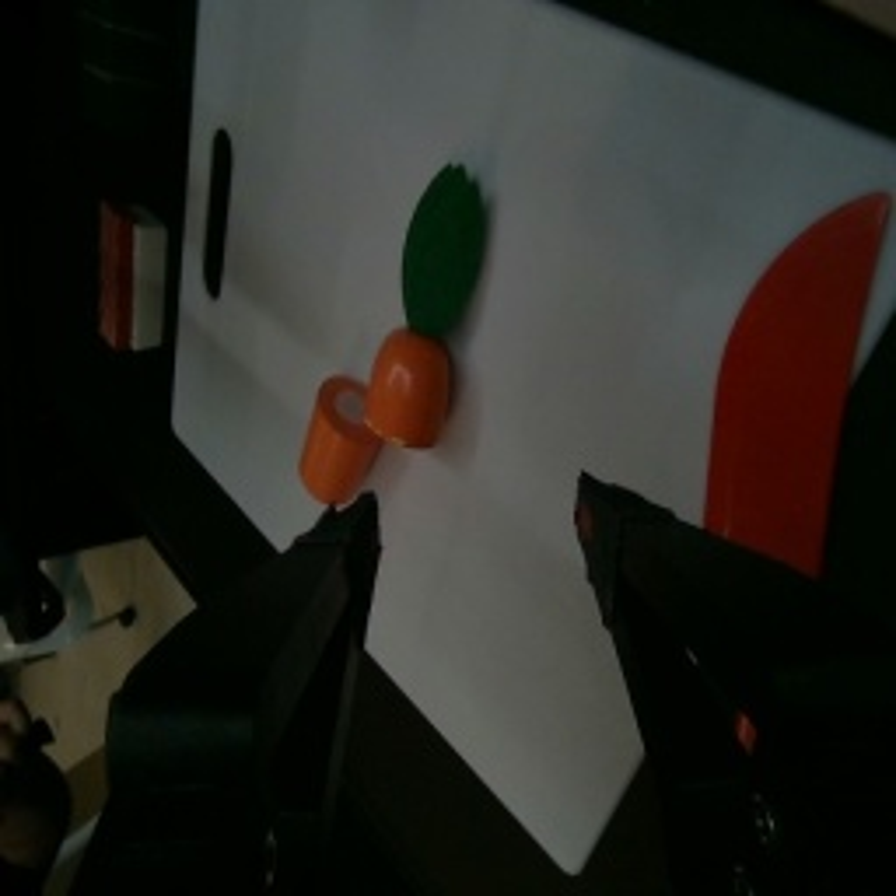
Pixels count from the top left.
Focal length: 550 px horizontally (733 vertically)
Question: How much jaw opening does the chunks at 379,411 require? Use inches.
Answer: 1.5

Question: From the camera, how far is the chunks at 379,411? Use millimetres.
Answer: 249

